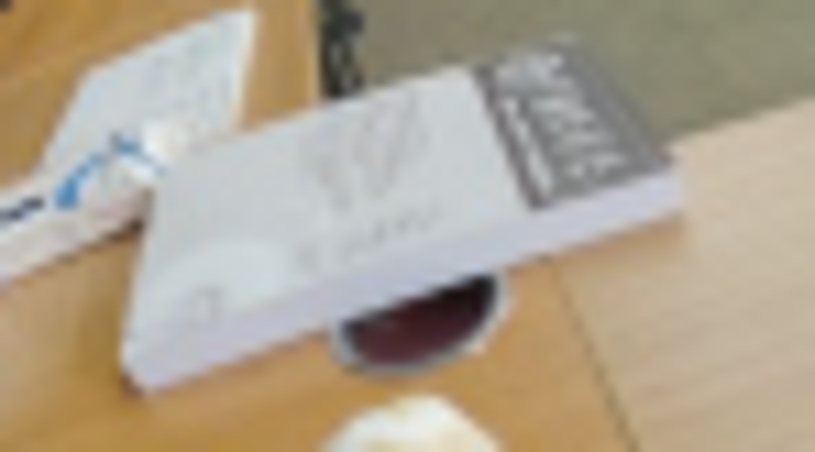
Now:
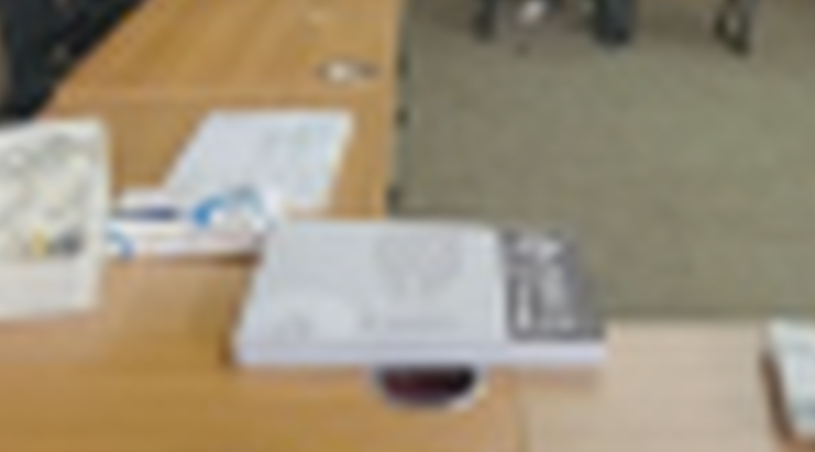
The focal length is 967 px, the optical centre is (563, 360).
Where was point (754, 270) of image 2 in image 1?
[788, 53]
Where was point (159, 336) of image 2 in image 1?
[44, 382]
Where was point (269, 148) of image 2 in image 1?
[158, 81]
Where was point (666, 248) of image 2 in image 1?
[685, 59]
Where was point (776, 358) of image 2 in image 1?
out of view
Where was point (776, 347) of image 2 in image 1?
out of view
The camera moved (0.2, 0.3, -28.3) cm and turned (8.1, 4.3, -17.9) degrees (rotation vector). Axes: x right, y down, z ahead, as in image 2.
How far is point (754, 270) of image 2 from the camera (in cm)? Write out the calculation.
Match in image 1: (788, 53)
Lens distortion: too large to triangulate
Depth by eye: about 255.8 cm
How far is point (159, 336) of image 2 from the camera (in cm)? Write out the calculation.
Match in image 1: (44, 382)
Lens distortion: too large to triangulate
Depth by eye: about 74.4 cm
